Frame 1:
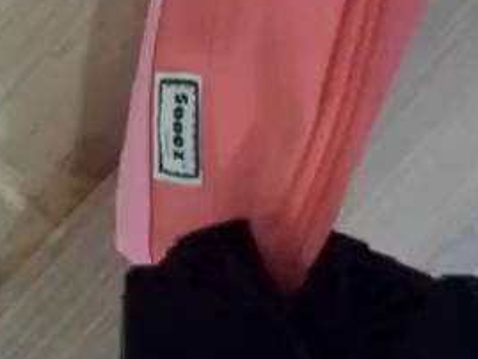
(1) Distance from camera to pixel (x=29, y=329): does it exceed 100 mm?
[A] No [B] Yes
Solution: [B]
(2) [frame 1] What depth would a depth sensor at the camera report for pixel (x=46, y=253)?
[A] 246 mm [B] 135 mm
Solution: [A]
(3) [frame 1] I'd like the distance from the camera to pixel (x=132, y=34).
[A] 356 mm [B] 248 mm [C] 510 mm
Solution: [B]
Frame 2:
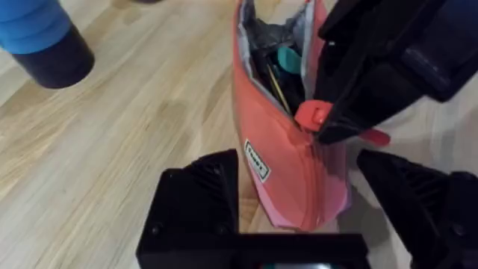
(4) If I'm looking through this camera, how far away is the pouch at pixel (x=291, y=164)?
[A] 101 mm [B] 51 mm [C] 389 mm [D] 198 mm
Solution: [D]
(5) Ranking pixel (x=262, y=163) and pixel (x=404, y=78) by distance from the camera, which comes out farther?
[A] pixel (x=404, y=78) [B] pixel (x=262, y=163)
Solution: [B]
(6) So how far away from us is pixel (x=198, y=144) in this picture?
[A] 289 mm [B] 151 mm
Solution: [A]
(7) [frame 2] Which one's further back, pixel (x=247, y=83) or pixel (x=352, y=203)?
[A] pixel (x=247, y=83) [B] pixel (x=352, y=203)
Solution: [B]
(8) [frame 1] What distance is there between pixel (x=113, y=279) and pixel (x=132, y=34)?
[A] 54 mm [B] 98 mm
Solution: [B]
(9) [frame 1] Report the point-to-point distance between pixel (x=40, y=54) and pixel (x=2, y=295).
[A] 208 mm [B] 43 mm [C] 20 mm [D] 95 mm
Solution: [D]
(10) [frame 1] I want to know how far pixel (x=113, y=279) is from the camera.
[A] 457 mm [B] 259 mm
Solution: [B]
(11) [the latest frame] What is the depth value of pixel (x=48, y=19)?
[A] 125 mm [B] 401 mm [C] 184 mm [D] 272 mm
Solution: [D]
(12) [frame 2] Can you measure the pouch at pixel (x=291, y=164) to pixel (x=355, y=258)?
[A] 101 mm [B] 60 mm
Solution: [A]
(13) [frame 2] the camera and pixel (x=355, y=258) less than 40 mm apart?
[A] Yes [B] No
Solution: [B]
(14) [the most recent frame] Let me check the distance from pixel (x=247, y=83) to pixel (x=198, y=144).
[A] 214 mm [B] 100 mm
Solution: [B]
